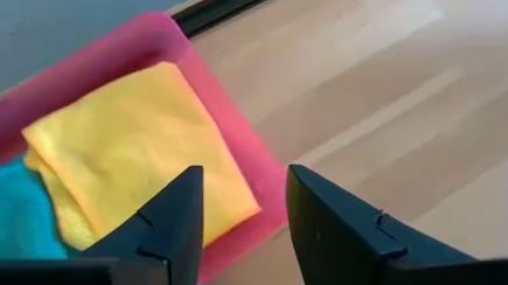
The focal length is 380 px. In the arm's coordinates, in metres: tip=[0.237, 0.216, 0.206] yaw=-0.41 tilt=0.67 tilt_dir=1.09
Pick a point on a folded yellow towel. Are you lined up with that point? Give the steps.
Folded yellow towel: pixel (141, 146)
Where the gripper would land if it went straight down: (208, 224)
Gap right in the image ≈ -0.053 m
Gap up in the image ≈ 0.061 m
Image right, in the arm's axes = (cos(yaw), sin(yaw)) = (cos(-0.41), sin(-0.41)) = (0.917, -0.399)
Image up, in the arm's axes = (-sin(yaw), cos(yaw)) = (0.399, 0.917)
Move = gap right × image right + gap up × image up = -0.053 × (0.917, -0.399) + 0.061 × (0.399, 0.917) = (-0.024, 0.077) m
Goal = tip + move = (0.237, 0.216) + (-0.024, 0.077) = (0.213, 0.293) m
Distance to move = √((-0.024)² + 0.077²) = 0.081 m
Lined up (within 0.02 m)? 0.081 ≥ 0.02, so no
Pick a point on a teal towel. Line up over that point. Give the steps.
Teal towel: pixel (0, 214)
Where the gripper would land if it went straight down: (208, 224)
Gap right in the image ≈ -0.156 m
Gap up in the image ≈ 0.007 m
Image right, in the arm's axes = (cos(yaw), sin(yaw)) = (cos(-0.41), sin(-0.41)) = (0.917, -0.399)
Image up, in the arm's axes = (-sin(yaw), cos(yaw)) = (0.399, 0.917)
Move = gap right × image right + gap up × image up = -0.156 × (0.917, -0.399) + 0.007 × (0.399, 0.917) = (-0.140, 0.069) m
Goal = tip + move = (0.237, 0.216) + (-0.140, 0.069) = (0.097, 0.285) m
Distance to move = √((-0.140)² + 0.069²) = 0.156 m
Lined up to begin with (within 0.02 m)? 0.156 ≥ 0.02, so no
